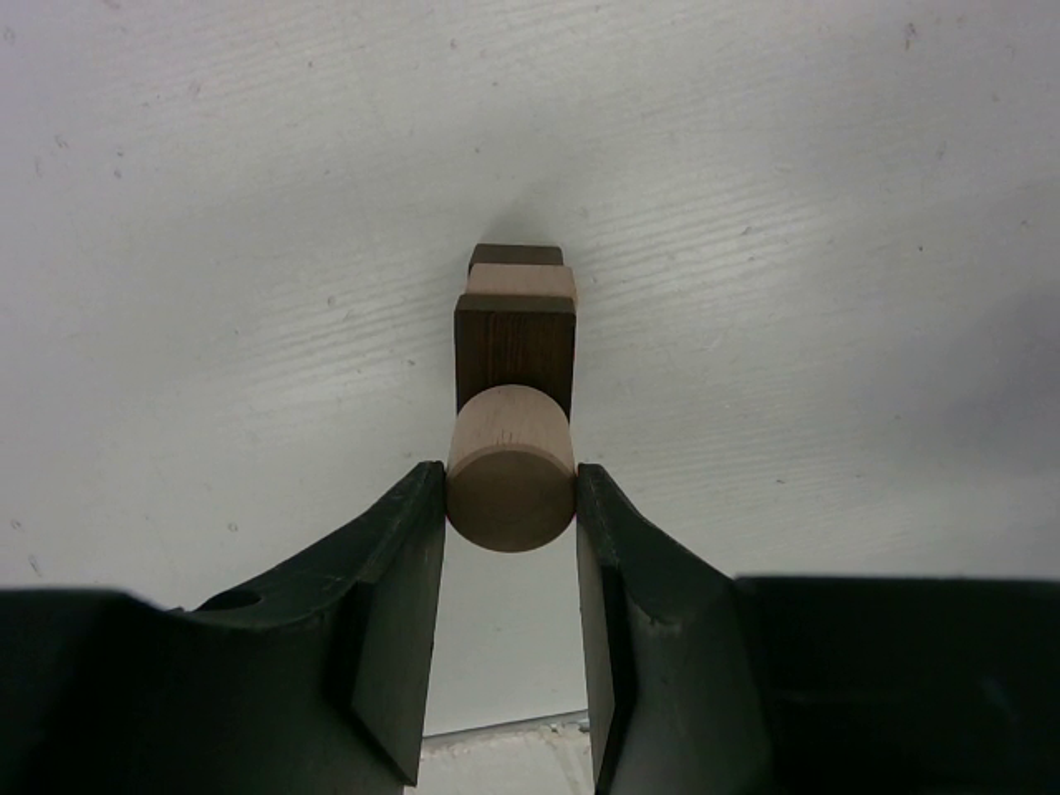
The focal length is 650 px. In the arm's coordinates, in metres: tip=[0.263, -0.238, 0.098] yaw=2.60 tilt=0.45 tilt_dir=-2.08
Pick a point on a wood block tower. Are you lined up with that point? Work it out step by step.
Wood block tower: pixel (515, 351)
Where the gripper would land: (505, 509)
Error right in the image ≈ 0.002 m
Error up in the image ≈ 0.029 m
Image right, in the arm's axes = (cos(yaw), sin(yaw)) = (cos(2.60), sin(2.60)) = (-0.857, 0.516)
Image up, in the arm's axes = (-sin(yaw), cos(yaw)) = (-0.516, -0.857)
Move = error right × image right + error up × image up = 0.002 × (-0.857, 0.516) + 0.029 × (-0.516, -0.857) = (-0.017, -0.024) m
Target = tip + move = (0.263, -0.238) + (-0.017, -0.024) = (0.246, -0.262) m
Distance to move = √((-0.017)² + (-0.024)²) = 0.029 m
Lined up (within 0.02 m)? 0.029 ≥ 0.02, so no
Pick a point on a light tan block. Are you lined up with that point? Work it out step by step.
Light tan block: pixel (527, 282)
Where the gripper would land: (505, 509)
Error right in the image ≈ 0.004 m
Error up in the image ≈ 0.042 m
Image right, in the arm's axes = (cos(yaw), sin(yaw)) = (cos(2.60), sin(2.60)) = (-0.857, 0.516)
Image up, in the arm's axes = (-sin(yaw), cos(yaw)) = (-0.516, -0.857)
Move = error right × image right + error up × image up = 0.004 × (-0.857, 0.516) + 0.042 × (-0.516, -0.857) = (-0.025, -0.034) m
Target = tip + move = (0.263, -0.238) + (-0.025, -0.034) = (0.238, -0.272) m
Distance to move = √((-0.025)² + (-0.034)²) = 0.042 m
Lined up (within 0.02 m)? 0.042 ≥ 0.02, so no
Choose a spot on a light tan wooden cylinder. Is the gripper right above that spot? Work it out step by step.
Light tan wooden cylinder: pixel (510, 472)
Where the gripper would land: (505, 509)
Error right in the image ≈ 0.002 m
Error up in the image ≈ 0.013 m
Image right, in the arm's axes = (cos(yaw), sin(yaw)) = (cos(2.60), sin(2.60)) = (-0.857, 0.516)
Image up, in the arm's axes = (-sin(yaw), cos(yaw)) = (-0.516, -0.857)
Move = error right × image right + error up × image up = 0.002 × (-0.857, 0.516) + 0.013 × (-0.516, -0.857) = (-0.008, -0.010) m
Target = tip + move = (0.263, -0.238) + (-0.008, -0.010) = (0.255, -0.248) m
Distance to move = √((-0.008)² + (-0.010)²) = 0.013 m
Lined up (within 0.02 m)? 0.013 < 0.02, so yes
